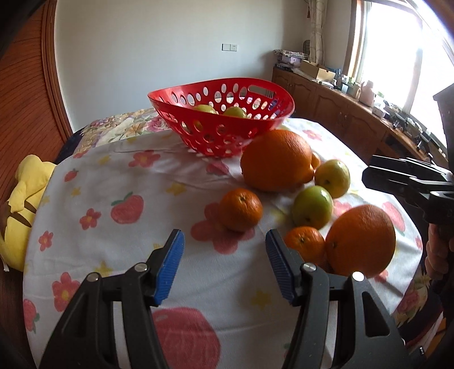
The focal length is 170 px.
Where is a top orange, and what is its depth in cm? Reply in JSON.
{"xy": [275, 163], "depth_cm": 18.7}
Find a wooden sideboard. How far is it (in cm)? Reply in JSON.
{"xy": [369, 135], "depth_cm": 90.8}
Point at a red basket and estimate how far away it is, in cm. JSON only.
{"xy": [220, 136], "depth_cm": 21.0}
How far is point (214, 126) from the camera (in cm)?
19.0
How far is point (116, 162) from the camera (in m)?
0.260
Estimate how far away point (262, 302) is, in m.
0.134
